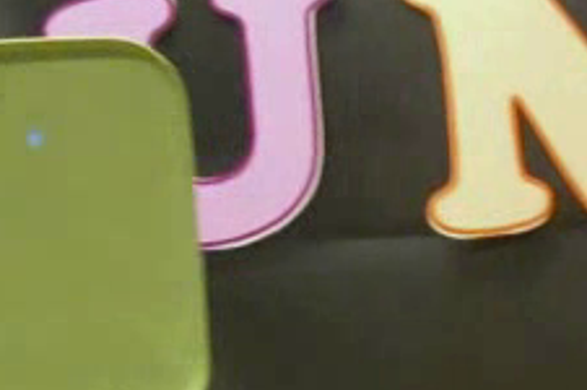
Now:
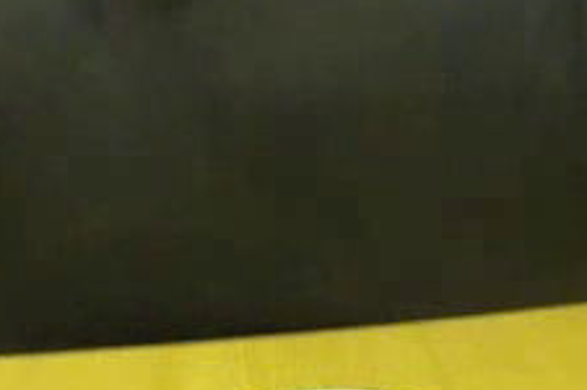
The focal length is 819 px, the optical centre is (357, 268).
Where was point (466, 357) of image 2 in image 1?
out of view
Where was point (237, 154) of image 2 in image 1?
out of view
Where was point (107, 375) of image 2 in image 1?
out of view
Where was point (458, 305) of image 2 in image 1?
out of view
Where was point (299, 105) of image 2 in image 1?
out of view
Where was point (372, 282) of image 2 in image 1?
out of view
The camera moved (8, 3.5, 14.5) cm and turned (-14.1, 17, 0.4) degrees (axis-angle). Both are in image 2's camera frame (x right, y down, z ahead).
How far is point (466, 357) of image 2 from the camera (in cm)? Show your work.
Same point in image 1: out of view, so can't triangulate
Estimated depth ≈ 60.1 cm
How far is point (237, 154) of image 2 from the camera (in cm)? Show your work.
Same point in image 1: out of view, so can't triangulate
Estimated depth ≈ 61.5 cm
